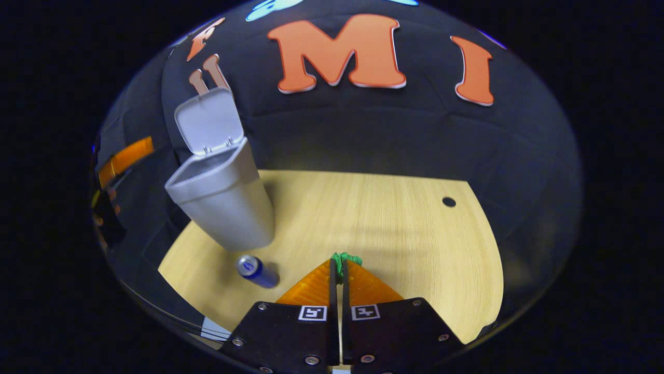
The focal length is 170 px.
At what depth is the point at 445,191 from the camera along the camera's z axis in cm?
41.6

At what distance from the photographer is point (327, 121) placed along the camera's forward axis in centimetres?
38.9

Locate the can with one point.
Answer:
[257,270]

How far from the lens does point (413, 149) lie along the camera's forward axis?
0.399m

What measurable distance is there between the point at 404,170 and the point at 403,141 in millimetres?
111

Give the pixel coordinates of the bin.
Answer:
(229,208)

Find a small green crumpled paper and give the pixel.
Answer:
(343, 256)

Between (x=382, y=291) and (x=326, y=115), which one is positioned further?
(x=326, y=115)

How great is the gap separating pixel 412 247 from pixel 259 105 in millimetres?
542

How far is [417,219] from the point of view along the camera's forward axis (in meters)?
0.356

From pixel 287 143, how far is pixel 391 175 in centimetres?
33.1

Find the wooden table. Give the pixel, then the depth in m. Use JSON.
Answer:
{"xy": [393, 228], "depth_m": 0.346}

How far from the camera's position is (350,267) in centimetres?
11.8

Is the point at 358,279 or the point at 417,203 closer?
the point at 358,279

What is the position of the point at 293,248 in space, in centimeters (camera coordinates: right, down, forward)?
(-8.3, 13.6, 32.6)

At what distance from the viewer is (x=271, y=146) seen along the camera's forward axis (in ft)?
1.583

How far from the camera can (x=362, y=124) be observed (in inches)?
14.85

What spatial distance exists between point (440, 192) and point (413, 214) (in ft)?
0.450

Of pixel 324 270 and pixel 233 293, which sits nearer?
pixel 324 270

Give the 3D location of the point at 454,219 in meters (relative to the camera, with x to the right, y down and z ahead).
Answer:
(0.305, 0.080, 0.337)

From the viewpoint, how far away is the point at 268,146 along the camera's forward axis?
0.484 m
